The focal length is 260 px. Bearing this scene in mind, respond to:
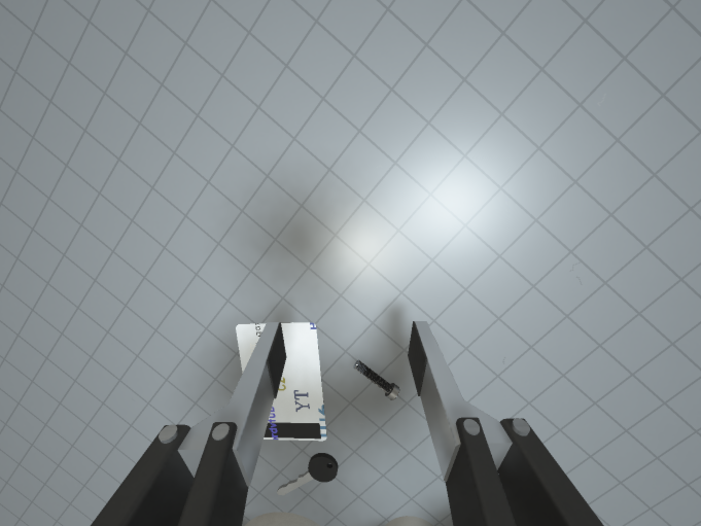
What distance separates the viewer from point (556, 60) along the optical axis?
13.0cm

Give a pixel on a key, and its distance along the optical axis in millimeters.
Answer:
(314, 471), 181 millimeters

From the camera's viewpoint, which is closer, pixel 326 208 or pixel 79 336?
pixel 326 208

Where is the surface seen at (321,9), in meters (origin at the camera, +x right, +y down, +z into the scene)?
(-0.015, -0.131, 0.139)

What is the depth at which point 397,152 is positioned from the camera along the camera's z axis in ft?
0.476

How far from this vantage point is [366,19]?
137 millimetres

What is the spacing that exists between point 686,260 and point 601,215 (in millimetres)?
51

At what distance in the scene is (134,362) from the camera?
0.187 m

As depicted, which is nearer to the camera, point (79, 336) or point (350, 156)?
point (350, 156)

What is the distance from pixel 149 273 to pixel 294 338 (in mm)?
105

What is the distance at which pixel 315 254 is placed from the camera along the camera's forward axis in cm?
15.9

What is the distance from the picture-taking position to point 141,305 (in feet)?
0.587

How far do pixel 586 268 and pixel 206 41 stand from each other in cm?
24.4

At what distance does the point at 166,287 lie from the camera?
0.573 ft

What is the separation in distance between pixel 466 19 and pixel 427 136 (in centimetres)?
5.6

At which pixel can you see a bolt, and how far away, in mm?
(378,380), 160 mm

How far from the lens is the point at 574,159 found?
5.34 inches

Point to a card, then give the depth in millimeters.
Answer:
(296, 384), 174 millimeters

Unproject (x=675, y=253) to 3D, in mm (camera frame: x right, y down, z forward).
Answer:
(172, -5, 137)
